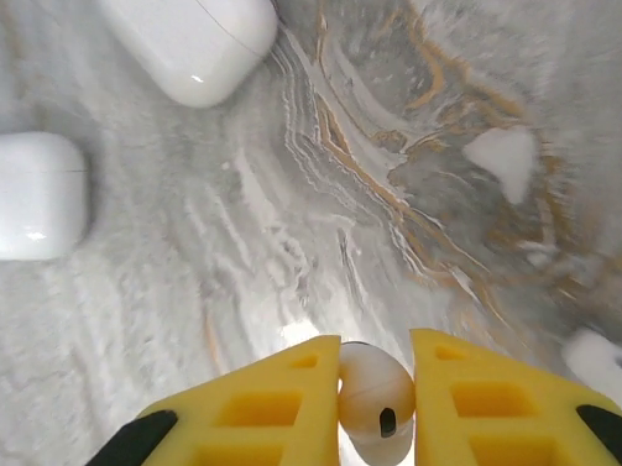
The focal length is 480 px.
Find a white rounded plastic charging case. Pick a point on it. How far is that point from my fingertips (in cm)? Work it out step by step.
Where the fingertips would meet: pixel (375, 356), depth ≈ 9.3 cm
White rounded plastic charging case: pixel (29, 176), depth ≈ 15.9 cm
Forward = object depth - fingertip depth = 15.9 - 9.3 = 6.6 cm
Right of the fingertips ≈ -11.5 cm
Down from the fingertips ≈ -3.5 cm
Distance = sqrt(forward^2 + right^2 + down^2) = sqrt(6.6^2 + (-11.5)^2 + (-3.5)^2) = 13.7 cm
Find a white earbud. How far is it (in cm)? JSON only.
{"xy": [611, 370], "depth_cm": 11.8}
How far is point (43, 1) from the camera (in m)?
0.183
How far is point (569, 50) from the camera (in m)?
0.132
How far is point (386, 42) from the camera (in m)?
0.146
